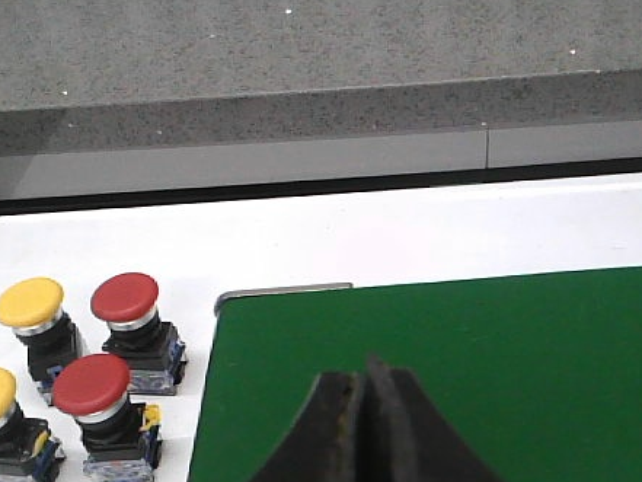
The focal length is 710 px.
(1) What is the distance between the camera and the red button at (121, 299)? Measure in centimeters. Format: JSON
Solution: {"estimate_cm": 40.6}
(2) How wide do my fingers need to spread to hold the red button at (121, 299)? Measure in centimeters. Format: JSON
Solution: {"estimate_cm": 3.7}
